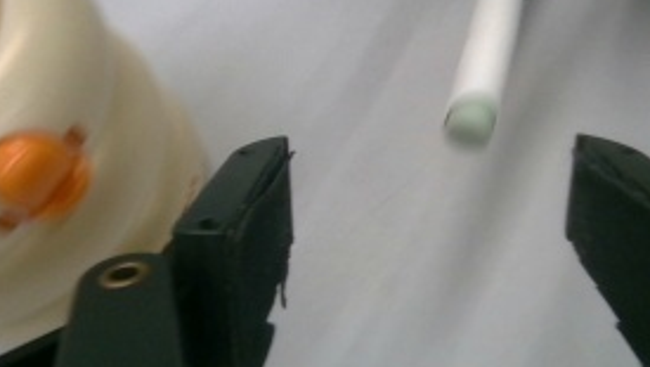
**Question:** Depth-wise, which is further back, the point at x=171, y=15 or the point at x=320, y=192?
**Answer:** point at x=171, y=15

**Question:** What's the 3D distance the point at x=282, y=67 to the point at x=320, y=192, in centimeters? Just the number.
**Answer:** 6.1

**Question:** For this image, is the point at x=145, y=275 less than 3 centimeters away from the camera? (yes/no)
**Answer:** No

